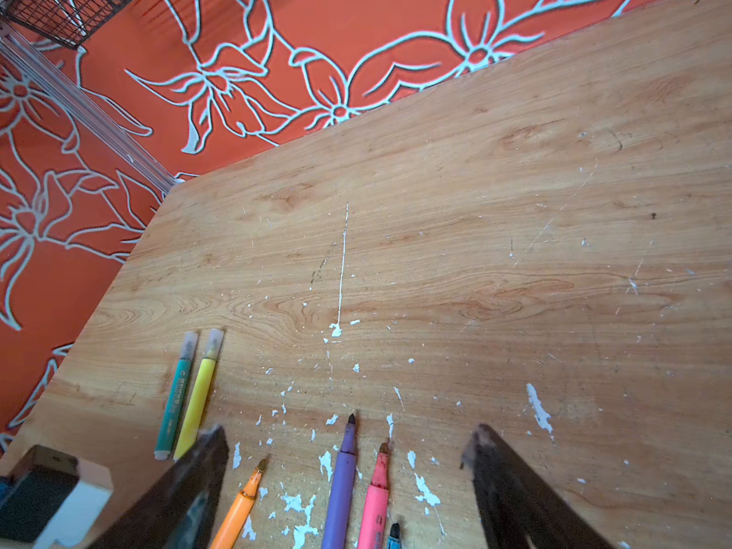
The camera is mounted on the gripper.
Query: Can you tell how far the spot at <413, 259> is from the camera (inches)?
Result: 12.3 inches.
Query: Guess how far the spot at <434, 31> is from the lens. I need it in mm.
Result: 431 millimetres.
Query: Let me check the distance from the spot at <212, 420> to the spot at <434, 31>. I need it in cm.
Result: 54.3 centimetres.
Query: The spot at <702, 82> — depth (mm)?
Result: 278 millimetres.
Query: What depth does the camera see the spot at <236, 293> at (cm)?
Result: 40.7 centimetres.
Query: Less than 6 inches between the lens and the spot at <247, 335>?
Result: No.
